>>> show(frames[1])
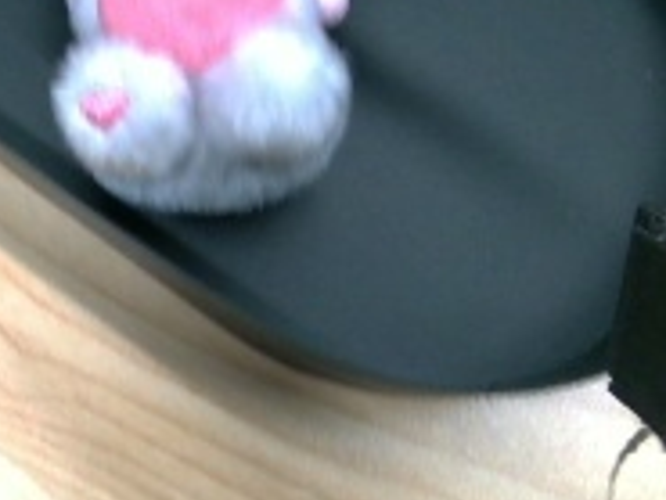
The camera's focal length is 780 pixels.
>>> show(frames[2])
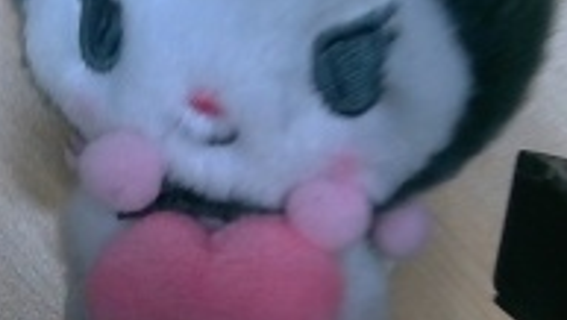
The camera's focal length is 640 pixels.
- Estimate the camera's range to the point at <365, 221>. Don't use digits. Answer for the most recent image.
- eight centimetres
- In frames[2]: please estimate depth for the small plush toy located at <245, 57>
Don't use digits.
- seven centimetres
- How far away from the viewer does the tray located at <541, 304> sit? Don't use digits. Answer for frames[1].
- eighteen centimetres
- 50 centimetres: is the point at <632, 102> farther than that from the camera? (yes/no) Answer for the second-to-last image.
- no
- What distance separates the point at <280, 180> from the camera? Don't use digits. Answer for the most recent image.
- eight centimetres
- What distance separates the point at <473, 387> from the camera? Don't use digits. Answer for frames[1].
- seventeen centimetres
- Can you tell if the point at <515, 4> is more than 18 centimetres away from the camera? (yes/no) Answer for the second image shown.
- no
